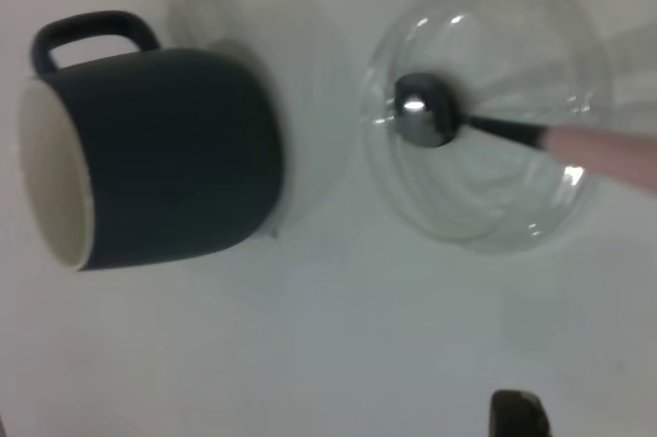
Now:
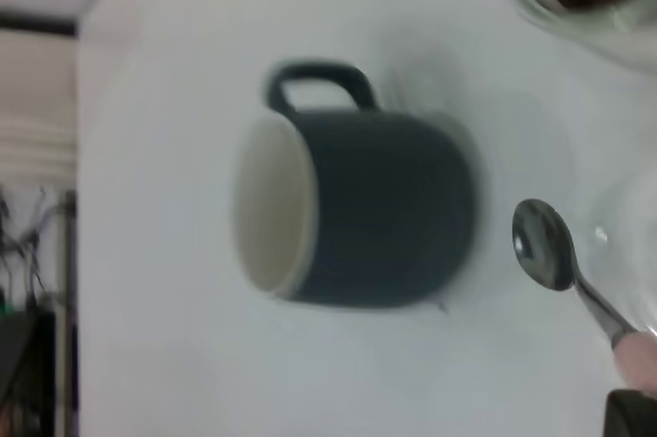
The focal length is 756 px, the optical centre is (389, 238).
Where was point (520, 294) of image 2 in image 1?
[337, 203]
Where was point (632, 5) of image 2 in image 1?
out of view
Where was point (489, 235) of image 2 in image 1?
[297, 153]
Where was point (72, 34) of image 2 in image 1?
out of view
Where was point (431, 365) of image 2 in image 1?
[285, 295]
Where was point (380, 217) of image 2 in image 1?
[169, 159]
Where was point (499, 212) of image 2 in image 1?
[299, 126]
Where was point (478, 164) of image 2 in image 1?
[269, 83]
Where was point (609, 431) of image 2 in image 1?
on the gripper
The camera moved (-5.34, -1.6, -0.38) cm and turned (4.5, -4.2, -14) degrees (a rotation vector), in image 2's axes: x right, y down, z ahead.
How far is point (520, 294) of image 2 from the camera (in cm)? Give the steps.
In image 1: (337, 203)
Lens distortion: small
Without the rotation = (337, 203) rotated by (-4.5, 4.2, 14) degrees = (395, 257)
Shift in x = 395 - 520 = -125 px
Pixels from centre = 395 - 389 = 6 px
Depth = (focal length * move right - pixels from centre * move ahead) / shift = (756 * (-5.34) - 6 * (-0.38)) / (-125) = (-4037.04 - (-2.28)) / (-125) = -4034.76 / (-125) = 32.3 cm
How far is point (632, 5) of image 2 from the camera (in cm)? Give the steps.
In image 1: out of view, so can't triangulate
Depth by eye: about 18.9 cm
